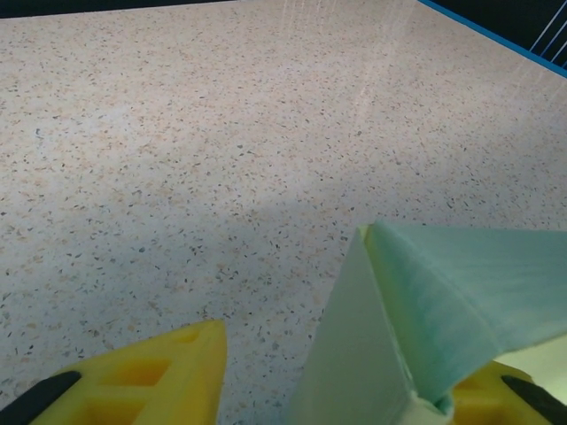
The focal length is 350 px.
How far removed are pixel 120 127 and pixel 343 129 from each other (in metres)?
0.18

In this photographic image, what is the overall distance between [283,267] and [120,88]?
0.687ft

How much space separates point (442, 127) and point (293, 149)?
0.534 ft

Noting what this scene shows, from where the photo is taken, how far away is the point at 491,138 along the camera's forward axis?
1.109 feet

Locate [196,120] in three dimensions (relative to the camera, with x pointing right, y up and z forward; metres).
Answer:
(-0.069, 0.072, 0.274)

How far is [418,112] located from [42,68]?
0.34m

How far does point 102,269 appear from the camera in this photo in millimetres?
180

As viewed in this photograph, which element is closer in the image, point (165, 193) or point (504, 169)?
point (165, 193)

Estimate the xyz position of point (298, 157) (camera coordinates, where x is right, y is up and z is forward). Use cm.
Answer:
(1.1, 4.2, 26.7)

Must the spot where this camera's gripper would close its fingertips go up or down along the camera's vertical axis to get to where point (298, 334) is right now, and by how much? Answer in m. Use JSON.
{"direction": "down", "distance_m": 0.028}

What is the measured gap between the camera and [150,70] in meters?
0.31

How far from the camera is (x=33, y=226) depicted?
18.9 cm

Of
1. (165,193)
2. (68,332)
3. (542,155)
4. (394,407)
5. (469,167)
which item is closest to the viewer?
(394,407)

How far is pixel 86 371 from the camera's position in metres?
0.06

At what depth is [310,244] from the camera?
0.21 meters

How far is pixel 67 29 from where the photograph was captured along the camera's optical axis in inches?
12.99

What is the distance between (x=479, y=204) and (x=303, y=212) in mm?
146

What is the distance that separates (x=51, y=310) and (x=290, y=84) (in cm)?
27.0

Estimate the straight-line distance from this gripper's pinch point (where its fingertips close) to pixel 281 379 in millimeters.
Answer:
81

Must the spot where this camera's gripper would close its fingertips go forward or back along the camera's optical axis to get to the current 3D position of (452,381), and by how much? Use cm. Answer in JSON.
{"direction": "back", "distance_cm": 3.7}

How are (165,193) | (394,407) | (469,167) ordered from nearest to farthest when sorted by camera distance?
(394,407) < (165,193) < (469,167)

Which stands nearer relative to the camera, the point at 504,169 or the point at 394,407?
the point at 394,407

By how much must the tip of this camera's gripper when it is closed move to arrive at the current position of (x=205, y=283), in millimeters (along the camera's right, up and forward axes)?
(-43, -4, 92)

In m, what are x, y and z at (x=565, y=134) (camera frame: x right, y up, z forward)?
(0.307, 0.085, 0.371)

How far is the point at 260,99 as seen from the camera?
31.0 centimetres

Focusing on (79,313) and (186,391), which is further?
(79,313)

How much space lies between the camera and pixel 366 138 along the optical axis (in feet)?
0.98
